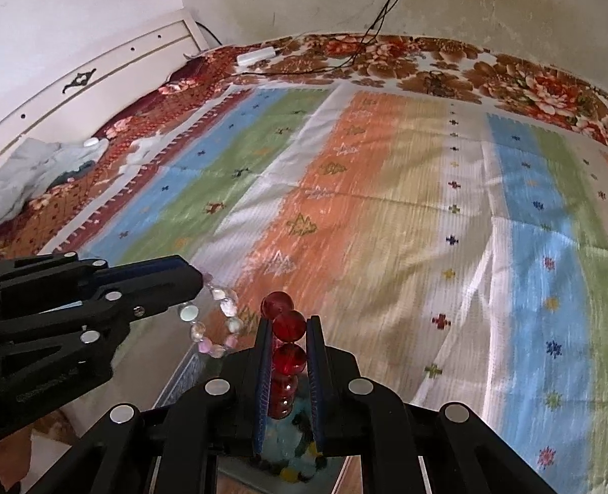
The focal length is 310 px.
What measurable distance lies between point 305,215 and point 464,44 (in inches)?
34.15

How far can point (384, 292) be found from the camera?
12.57 inches

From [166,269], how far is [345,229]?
0.910ft

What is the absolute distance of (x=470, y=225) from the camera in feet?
1.193

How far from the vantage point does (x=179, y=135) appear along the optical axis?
0.662 meters

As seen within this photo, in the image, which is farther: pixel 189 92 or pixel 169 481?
pixel 189 92

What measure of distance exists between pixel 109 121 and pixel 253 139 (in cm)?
60.0

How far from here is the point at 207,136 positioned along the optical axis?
2.068ft

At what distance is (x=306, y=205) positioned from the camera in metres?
0.429

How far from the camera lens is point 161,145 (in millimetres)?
645

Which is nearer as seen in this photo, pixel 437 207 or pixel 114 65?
pixel 437 207

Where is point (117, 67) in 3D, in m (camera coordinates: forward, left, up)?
(0.837, 0.667, 0.660)

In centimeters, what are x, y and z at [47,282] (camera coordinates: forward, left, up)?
(11.2, 12.4, -1.6)

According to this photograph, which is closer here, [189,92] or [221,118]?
[221,118]

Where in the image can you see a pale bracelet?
(222,322)

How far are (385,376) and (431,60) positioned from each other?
3.027ft

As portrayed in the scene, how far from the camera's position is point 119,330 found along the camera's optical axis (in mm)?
104

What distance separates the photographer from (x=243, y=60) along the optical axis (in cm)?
96.9
